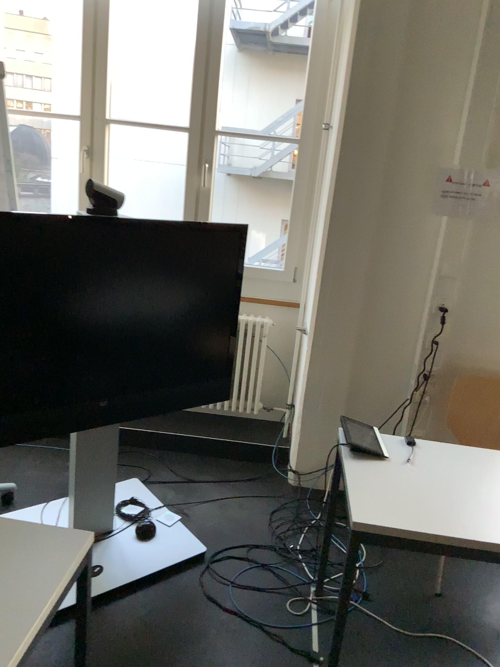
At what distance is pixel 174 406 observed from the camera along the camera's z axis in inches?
96.0

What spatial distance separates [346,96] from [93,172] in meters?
1.51

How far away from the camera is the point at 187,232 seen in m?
2.29

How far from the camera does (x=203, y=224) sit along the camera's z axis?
7.77ft

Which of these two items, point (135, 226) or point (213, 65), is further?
point (213, 65)

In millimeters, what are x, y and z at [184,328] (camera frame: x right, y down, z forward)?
(-276, 9, 2383)

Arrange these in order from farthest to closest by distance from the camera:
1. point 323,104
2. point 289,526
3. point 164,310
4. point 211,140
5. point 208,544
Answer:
1. point 211,140
2. point 323,104
3. point 289,526
4. point 208,544
5. point 164,310

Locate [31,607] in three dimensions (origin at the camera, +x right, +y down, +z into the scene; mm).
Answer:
(-430, 555, 1092)

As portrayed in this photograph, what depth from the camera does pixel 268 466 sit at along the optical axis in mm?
3172

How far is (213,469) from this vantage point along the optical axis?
3.10m

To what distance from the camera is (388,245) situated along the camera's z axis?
2.69 metres

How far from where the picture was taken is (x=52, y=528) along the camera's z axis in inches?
52.7

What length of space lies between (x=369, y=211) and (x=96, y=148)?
1.61 meters

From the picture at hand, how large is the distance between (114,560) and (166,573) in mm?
219

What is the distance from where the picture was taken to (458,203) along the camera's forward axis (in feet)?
8.37

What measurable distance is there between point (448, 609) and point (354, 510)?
3.45 ft

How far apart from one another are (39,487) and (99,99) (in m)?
2.11

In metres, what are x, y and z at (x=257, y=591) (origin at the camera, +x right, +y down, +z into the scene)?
(0.04, 1.06, 2.22)

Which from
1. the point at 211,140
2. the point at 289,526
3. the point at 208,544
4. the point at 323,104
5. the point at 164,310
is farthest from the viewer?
the point at 211,140

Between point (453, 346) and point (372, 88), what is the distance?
1291 mm

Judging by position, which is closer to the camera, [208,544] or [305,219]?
[208,544]

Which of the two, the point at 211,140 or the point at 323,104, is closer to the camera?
the point at 323,104

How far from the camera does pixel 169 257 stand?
225 centimetres
